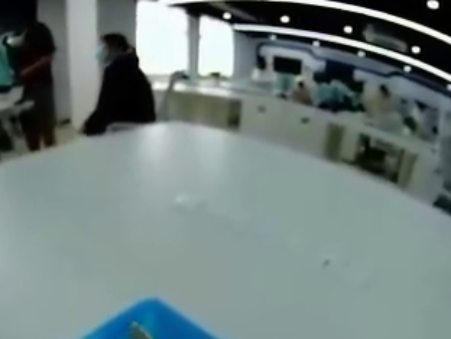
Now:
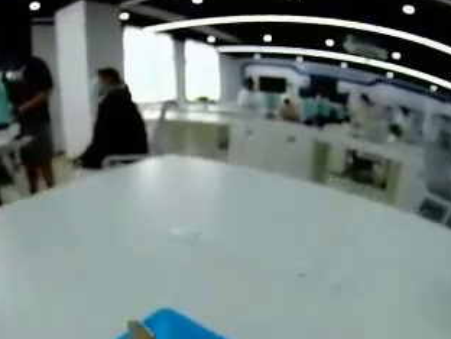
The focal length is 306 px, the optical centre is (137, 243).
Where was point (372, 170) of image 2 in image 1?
[384, 161]
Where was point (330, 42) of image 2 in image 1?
[348, 29]
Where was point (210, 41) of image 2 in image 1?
[225, 18]
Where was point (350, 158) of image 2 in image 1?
[362, 147]
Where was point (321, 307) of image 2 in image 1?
[349, 307]
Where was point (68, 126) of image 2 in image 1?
[75, 94]
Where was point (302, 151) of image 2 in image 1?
[315, 133]
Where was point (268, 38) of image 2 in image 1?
[285, 19]
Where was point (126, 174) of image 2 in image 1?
[128, 139]
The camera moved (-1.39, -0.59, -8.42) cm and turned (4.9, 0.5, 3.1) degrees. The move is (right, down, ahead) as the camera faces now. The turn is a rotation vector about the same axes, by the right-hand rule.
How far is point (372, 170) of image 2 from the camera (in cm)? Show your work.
Match in image 1: (384, 161)
Lens distortion: too large to triangulate
Estimated depth: about 339.4 cm
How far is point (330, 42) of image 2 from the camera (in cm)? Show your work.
Match in image 1: (348, 29)
Lens distortion: too large to triangulate
Estimated depth: about 371.9 cm
